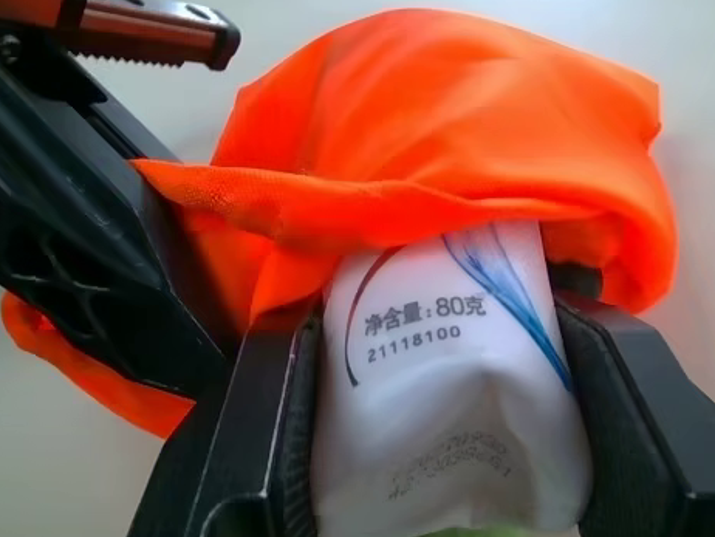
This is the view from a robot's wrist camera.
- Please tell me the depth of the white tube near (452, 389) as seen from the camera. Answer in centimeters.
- 7.0 centimeters
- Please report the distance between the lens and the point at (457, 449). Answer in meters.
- 0.072 meters
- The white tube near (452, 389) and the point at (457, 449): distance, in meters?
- 0.008 meters
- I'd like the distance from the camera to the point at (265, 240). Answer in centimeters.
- 9.0 centimeters
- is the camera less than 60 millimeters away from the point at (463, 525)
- no
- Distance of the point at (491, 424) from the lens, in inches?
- 2.8 inches
